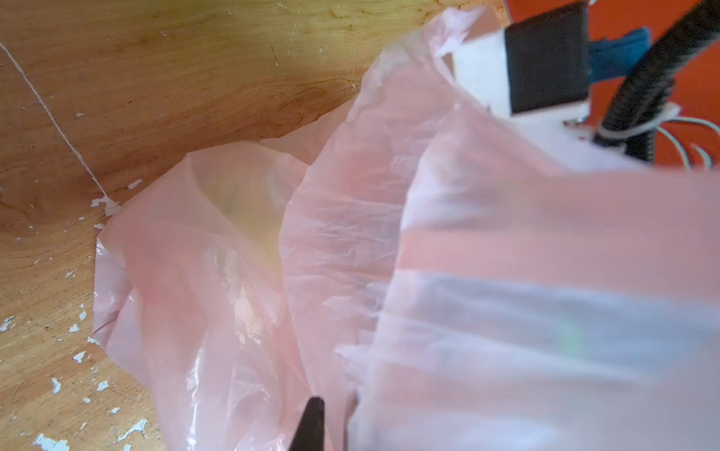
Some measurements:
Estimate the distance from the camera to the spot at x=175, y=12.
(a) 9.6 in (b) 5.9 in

a

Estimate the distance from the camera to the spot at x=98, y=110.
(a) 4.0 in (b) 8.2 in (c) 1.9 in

b

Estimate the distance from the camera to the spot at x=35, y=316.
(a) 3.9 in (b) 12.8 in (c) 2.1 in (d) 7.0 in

d

